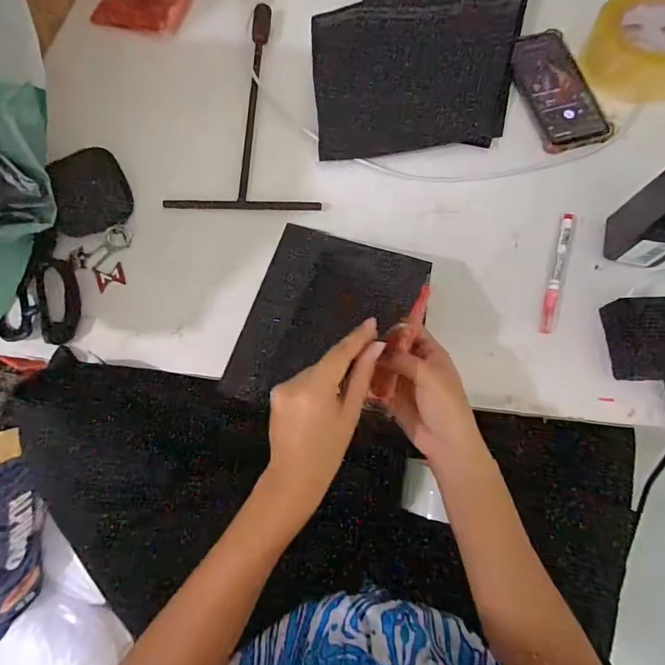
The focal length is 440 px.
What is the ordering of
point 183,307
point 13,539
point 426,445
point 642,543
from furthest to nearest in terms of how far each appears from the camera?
point 13,539 > point 642,543 > point 183,307 > point 426,445

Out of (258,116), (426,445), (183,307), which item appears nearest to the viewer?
(426,445)

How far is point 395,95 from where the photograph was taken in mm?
523

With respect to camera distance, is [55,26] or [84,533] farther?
[55,26]

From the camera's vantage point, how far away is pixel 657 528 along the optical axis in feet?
2.02

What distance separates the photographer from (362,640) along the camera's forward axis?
15.30 inches

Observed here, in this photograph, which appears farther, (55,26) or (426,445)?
(55,26)

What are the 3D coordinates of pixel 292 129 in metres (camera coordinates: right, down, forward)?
(-0.049, -0.248, 0.518)

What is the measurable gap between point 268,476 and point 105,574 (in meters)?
0.21

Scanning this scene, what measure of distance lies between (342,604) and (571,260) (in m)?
0.41

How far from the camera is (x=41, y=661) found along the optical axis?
42.13 inches

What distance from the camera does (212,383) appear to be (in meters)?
0.45

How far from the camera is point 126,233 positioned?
487mm

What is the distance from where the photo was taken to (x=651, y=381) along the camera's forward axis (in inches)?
17.60

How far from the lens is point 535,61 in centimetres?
52.7

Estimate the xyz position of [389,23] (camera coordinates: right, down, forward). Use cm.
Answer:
(7.4, -41.1, 56.3)

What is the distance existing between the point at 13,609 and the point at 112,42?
115.1 centimetres

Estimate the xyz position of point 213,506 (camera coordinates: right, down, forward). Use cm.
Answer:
(-11.5, 16.3, 42.9)

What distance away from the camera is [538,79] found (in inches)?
20.62

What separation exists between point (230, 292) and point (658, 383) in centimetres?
43.1

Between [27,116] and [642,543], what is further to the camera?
[642,543]

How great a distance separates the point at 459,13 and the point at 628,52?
208mm

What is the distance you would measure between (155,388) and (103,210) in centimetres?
21.6
